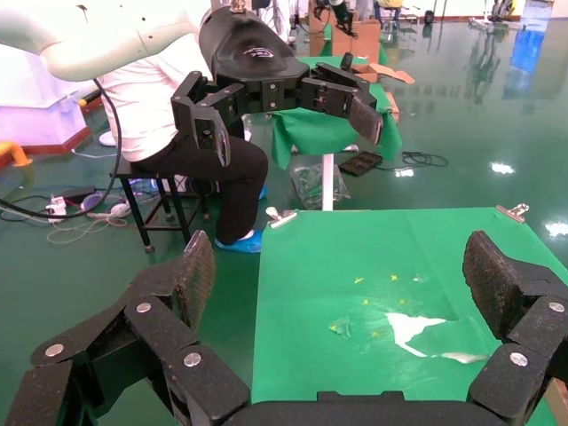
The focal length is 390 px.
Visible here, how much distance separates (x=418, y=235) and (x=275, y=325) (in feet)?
1.236

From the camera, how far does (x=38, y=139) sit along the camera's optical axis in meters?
2.658

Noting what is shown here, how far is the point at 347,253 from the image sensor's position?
78.0cm

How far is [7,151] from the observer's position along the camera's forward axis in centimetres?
254.3

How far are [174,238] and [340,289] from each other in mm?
1371

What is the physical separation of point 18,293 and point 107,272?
343mm

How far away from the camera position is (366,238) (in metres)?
0.817

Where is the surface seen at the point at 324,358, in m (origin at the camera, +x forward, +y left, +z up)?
(0.579, -0.062, -0.220)

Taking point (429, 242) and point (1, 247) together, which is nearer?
point (429, 242)

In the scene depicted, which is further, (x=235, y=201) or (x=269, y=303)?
(x=235, y=201)

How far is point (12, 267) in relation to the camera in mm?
1795

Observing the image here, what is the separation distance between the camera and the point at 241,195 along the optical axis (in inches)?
56.61

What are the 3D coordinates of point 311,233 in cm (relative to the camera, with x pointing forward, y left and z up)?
(84.0, -6.0, -4.6)

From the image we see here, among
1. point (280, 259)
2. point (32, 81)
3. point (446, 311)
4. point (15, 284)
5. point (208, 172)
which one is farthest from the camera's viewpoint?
point (32, 81)

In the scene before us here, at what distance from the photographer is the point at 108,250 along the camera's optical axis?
1.865 metres

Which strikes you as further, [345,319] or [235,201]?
[235,201]

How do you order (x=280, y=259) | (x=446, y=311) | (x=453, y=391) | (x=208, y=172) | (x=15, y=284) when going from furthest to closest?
(x=15, y=284) > (x=208, y=172) > (x=280, y=259) > (x=446, y=311) > (x=453, y=391)

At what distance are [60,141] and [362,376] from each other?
107.76 inches

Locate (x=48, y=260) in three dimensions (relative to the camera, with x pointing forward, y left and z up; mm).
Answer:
(1831, 1068, -217)

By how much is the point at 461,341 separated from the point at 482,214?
394 mm

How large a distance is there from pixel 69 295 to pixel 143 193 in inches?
27.05

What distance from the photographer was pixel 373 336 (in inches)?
23.82

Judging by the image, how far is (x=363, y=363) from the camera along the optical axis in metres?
0.566
